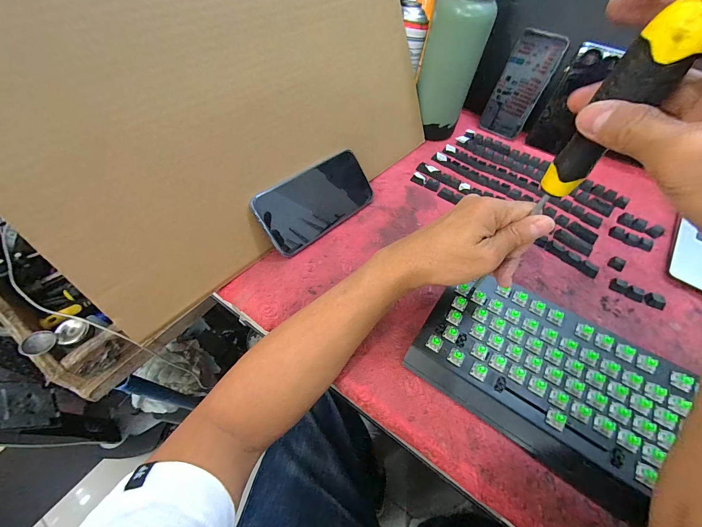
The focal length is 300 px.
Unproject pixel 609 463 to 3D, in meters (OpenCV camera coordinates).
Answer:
(0.216, 0.167, 0.250)

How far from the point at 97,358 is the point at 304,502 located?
0.355 m

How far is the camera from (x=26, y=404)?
63.2cm

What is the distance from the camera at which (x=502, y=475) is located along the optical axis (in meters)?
0.255

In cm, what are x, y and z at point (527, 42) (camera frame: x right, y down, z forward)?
(30.8, -38.5, 52.3)

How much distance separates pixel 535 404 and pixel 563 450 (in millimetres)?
39

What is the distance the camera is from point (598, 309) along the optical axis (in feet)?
1.192

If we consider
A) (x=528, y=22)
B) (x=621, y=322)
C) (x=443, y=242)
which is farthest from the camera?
(x=528, y=22)

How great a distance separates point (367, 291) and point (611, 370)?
0.249m

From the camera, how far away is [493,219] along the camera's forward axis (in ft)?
0.790

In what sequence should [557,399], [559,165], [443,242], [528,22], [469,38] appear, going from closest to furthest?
[559,165]
[443,242]
[557,399]
[469,38]
[528,22]

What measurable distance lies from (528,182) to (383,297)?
1.238ft

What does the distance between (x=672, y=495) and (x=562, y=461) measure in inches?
3.59

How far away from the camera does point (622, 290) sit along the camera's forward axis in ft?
1.231

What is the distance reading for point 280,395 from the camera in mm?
258

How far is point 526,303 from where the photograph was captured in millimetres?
331

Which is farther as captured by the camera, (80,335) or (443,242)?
(80,335)

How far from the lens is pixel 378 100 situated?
0.454 m

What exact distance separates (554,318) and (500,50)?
50.6 centimetres

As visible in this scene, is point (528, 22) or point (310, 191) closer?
point (310, 191)

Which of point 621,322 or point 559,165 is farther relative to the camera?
point 621,322

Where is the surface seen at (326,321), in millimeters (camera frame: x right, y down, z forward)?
(-21, 51, 265)

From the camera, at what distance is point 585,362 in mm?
295
